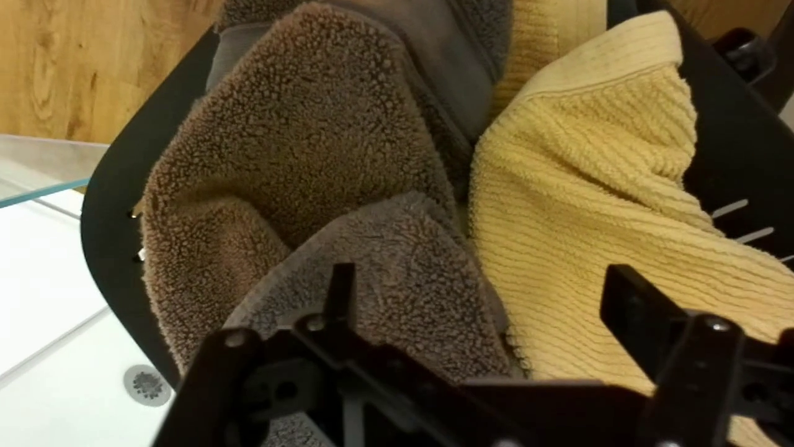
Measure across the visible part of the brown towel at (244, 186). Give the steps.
True size ≈ 15.3 cm
Endpoints: (144, 245), (410, 90)
Size in pixels = √((410 − 144)² + (245 − 90)²) = 308 px
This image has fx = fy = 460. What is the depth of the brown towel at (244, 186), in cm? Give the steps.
Depth = focal length × true size ÷ size in pixels = 460 × 15.3 ÷ 308 = 22.9 cm
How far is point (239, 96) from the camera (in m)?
0.209
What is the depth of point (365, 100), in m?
0.214
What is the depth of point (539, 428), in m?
0.084
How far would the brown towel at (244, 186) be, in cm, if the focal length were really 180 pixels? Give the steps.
Depth = focal length × true size ÷ size in pixels = 180 × 15.3 ÷ 308 = 8.9 cm
